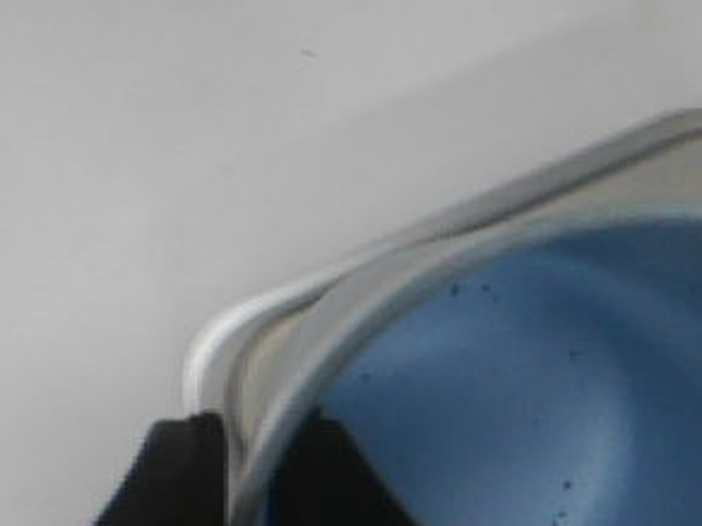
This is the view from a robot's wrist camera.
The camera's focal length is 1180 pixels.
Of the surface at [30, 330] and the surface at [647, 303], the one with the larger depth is the surface at [30, 330].
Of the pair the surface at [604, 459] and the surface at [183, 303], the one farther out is the surface at [183, 303].
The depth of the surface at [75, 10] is 0.29 metres.
